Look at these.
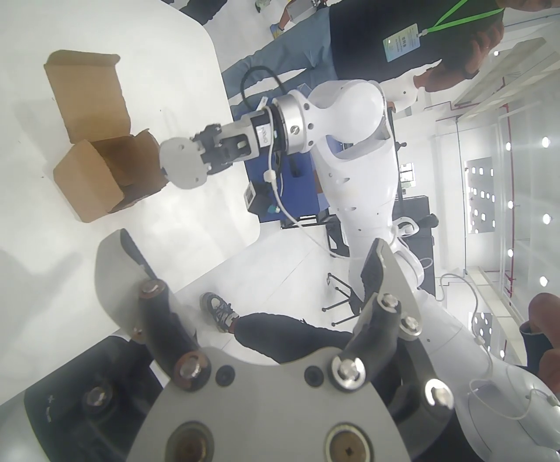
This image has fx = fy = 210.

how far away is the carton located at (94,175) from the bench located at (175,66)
roughly 0.4 m

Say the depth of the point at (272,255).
roughly 2.0 m

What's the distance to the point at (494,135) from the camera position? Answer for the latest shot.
roughly 4.9 m

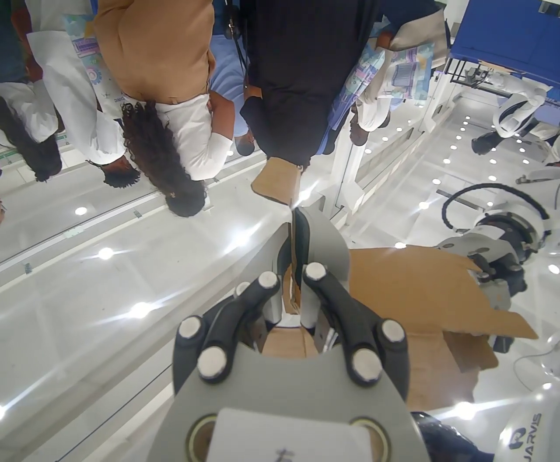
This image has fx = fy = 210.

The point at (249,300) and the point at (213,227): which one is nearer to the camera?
the point at (249,300)

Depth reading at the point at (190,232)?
roughly 4.2 m

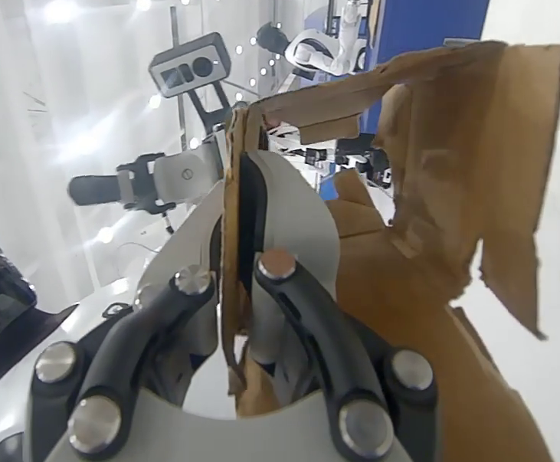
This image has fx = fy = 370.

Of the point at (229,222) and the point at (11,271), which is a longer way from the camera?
the point at (11,271)

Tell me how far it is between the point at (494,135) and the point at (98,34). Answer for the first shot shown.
roughly 7.9 m

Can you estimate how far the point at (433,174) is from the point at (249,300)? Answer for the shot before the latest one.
roughly 7.2 m

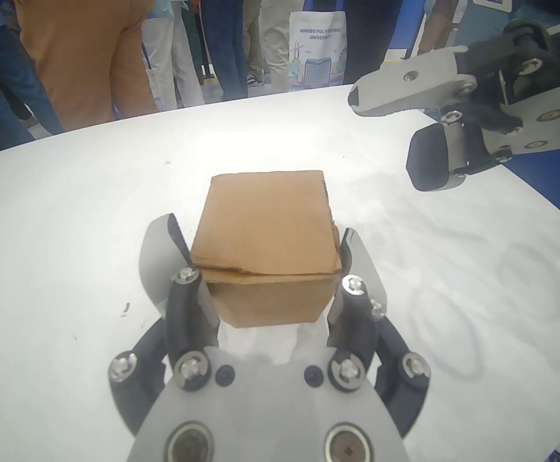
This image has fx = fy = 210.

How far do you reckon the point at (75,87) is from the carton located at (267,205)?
roughly 0.8 m

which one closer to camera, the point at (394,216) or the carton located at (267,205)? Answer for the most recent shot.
the carton located at (267,205)

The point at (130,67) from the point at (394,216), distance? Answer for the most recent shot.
roughly 0.9 m

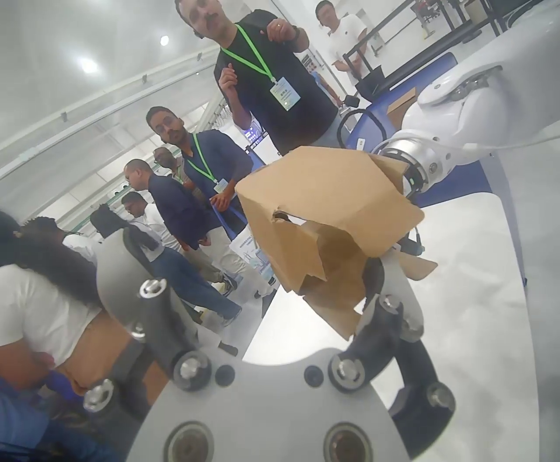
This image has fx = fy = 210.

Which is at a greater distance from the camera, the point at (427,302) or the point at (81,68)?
the point at (81,68)

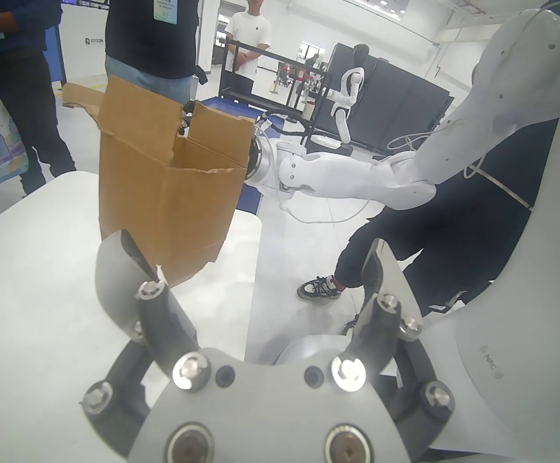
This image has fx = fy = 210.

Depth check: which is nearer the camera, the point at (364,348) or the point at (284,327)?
the point at (364,348)

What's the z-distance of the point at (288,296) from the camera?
roughly 1.3 m

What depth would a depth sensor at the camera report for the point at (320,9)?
roughly 4.8 m

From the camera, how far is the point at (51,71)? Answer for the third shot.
roughly 3.9 m

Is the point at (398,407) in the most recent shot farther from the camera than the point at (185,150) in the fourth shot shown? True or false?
false

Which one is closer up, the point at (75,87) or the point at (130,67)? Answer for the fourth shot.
the point at (75,87)

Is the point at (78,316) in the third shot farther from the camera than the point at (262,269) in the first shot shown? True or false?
false

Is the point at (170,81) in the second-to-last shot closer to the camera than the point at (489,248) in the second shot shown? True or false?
false

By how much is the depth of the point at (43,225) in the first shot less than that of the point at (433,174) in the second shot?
5.7 m

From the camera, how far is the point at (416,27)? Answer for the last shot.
roughly 4.7 m

